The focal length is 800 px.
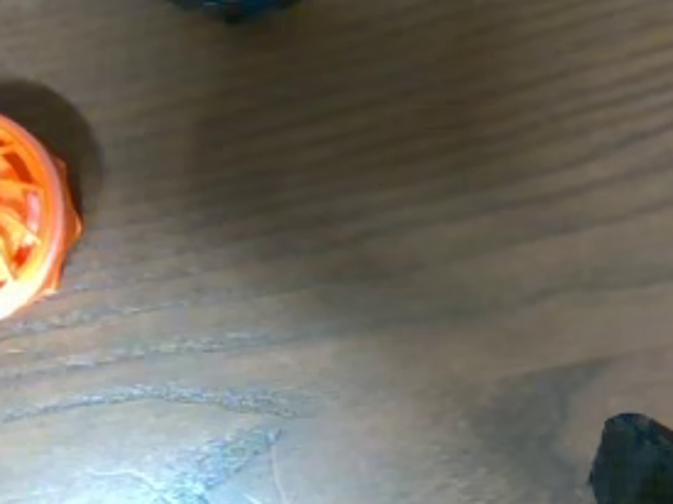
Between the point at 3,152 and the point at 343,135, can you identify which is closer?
the point at 3,152

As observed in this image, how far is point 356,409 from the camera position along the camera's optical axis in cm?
20.0

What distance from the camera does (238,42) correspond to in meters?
0.201

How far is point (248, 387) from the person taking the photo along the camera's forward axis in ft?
0.650

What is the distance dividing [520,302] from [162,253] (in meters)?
0.088

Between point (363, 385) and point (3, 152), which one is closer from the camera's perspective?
point (3, 152)

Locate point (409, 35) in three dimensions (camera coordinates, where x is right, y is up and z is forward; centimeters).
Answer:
(1.8, 5.5, 20.4)

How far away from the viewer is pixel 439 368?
0.201 m

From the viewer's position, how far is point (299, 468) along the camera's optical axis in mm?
198

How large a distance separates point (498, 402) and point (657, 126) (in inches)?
3.07

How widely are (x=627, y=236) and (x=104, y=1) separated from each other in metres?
0.145

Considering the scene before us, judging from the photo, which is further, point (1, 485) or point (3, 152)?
point (1, 485)

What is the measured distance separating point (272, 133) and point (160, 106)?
0.030m

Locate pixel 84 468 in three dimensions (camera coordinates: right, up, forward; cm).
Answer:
(-6.3, -5.4, 19.5)

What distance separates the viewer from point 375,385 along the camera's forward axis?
0.200 meters

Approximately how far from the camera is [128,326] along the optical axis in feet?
0.646

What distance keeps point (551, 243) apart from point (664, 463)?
118 mm

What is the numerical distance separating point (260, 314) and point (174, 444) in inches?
1.50

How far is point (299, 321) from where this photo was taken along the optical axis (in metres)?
0.199

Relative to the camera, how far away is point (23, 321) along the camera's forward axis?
0.195 metres

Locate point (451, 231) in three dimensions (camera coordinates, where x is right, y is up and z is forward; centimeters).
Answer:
(2.7, 0.6, 20.2)
